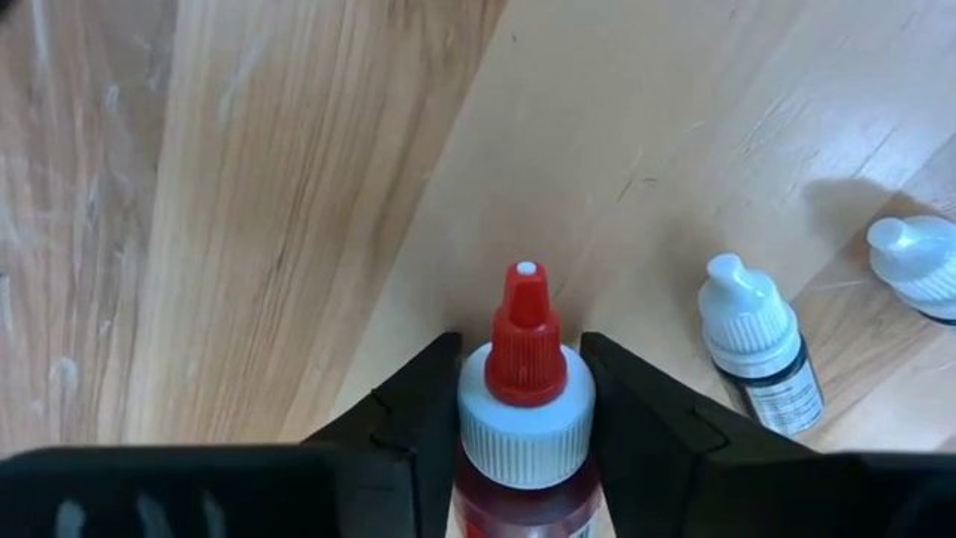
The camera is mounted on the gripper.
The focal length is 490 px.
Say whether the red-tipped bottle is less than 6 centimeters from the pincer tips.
yes
